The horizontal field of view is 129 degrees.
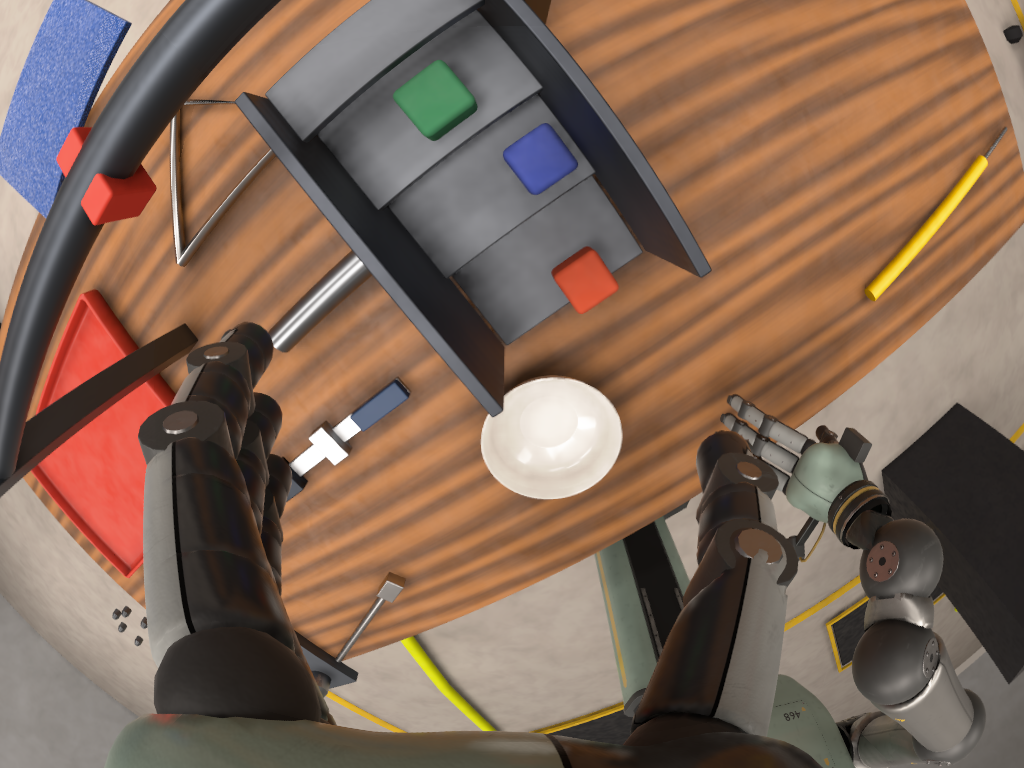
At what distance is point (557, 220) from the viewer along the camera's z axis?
17.37 inches

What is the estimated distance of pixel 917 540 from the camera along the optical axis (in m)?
0.232

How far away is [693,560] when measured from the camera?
6.043ft

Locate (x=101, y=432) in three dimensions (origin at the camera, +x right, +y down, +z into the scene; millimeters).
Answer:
(-709, 84, 559)

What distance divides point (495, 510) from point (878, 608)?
19.01 inches

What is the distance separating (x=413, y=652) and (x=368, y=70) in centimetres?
236.7

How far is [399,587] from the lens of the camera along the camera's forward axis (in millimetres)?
654

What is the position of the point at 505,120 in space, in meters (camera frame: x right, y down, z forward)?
(-0.006, -0.243, 0.373)

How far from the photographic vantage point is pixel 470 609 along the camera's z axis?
707 millimetres

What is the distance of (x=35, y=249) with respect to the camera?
12.8cm

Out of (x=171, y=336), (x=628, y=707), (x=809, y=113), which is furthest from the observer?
(x=628, y=707)

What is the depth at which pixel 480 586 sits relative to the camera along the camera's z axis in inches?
26.82

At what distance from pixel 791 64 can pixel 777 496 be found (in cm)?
179.1

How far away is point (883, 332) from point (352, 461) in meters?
0.781

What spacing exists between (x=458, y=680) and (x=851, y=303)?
104.00 inches

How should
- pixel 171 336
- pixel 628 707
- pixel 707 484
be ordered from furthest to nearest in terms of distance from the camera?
pixel 628 707 > pixel 171 336 > pixel 707 484

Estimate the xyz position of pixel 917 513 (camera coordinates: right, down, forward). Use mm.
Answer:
(1834, 586, 1425)

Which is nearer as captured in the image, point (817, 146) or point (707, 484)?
point (707, 484)

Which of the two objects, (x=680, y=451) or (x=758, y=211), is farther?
(x=680, y=451)

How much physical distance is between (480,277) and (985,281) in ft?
8.046

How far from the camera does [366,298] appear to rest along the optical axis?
1.614ft

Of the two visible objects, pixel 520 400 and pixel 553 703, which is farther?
pixel 553 703

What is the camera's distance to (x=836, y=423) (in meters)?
1.565
